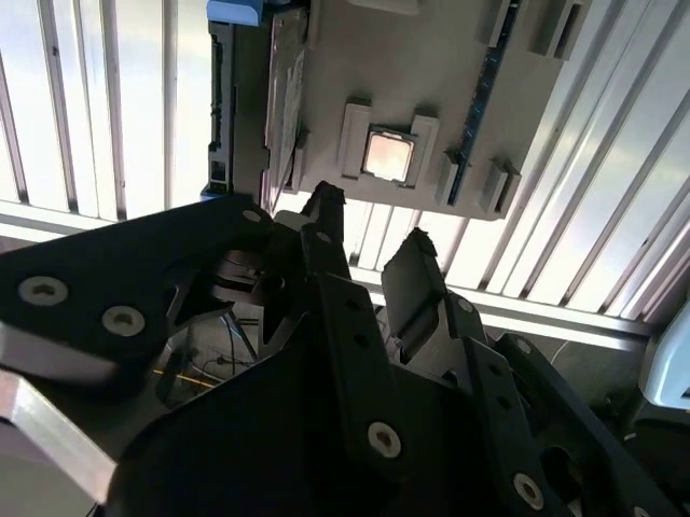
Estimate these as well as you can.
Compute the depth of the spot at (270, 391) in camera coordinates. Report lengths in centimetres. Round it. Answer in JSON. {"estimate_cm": 7}
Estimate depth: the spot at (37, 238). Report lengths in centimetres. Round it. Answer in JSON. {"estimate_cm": 37}
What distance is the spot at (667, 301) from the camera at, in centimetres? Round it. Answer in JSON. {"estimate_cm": 39}
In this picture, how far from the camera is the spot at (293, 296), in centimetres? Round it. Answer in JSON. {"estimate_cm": 11}
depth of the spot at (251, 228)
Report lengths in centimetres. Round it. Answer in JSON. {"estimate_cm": 10}
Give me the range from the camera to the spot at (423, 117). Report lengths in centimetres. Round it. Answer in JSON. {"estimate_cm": 29}
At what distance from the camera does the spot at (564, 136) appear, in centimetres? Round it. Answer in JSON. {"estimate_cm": 31}
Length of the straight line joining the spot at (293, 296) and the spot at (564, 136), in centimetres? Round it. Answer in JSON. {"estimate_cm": 29}
